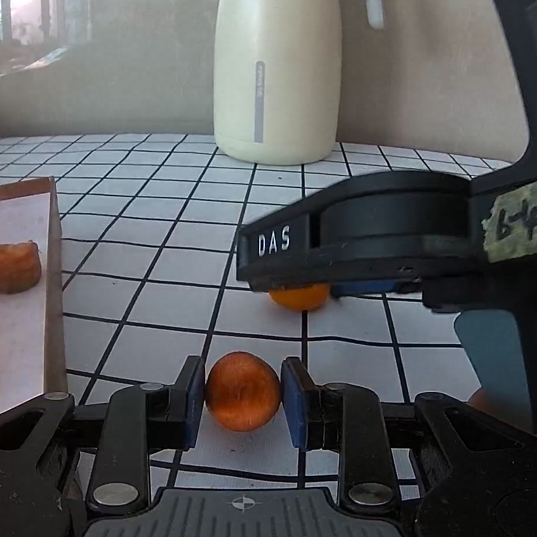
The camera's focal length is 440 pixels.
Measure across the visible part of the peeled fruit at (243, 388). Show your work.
True span: about 2.7 cm
Edges: (243, 351), (243, 432)
Apparent span = 432 - 351 = 81 px
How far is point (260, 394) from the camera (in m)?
0.13
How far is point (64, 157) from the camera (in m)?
0.46
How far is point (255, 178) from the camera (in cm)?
39.7
